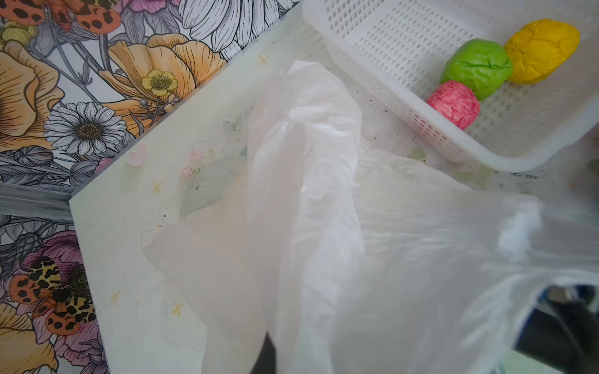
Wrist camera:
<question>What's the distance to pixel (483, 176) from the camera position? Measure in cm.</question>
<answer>29.9</answer>
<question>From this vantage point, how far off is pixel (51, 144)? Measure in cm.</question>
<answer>40.8</answer>
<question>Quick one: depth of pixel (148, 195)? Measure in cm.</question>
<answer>42.8</answer>
